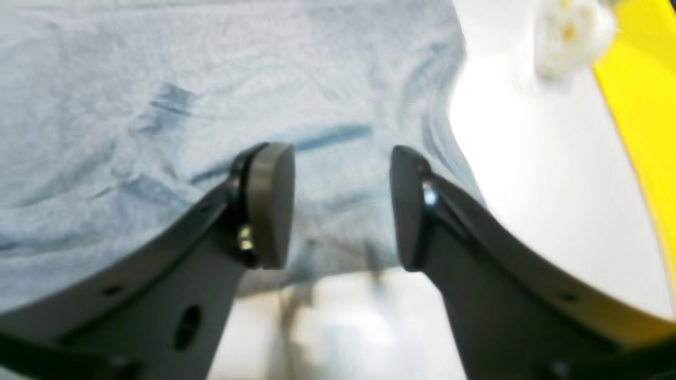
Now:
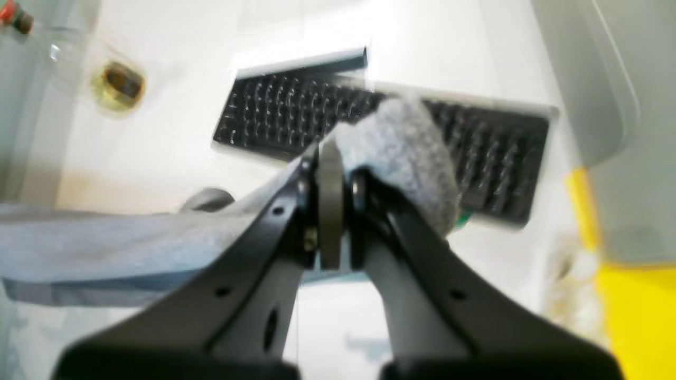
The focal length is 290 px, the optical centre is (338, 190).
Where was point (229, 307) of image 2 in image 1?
on the gripper
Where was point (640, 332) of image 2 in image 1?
[626, 55]
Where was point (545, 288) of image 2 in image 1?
[543, 21]
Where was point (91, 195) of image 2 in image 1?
out of view
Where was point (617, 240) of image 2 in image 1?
out of view
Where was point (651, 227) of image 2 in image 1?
out of view
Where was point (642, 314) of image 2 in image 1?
[626, 40]
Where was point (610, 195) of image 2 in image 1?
out of view
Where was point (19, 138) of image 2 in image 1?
out of view
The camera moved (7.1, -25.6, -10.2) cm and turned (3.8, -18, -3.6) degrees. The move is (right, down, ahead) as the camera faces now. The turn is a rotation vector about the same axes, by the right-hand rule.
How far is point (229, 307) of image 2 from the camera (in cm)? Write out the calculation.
Same point in image 1: it moves with the camera, so can't triangulate
Depth by eye ≈ 5.4 cm
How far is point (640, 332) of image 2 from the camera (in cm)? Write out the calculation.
Same point in image 1: (626, 55)
Lens distortion: too large to triangulate
Depth by eye ≈ 30.1 cm
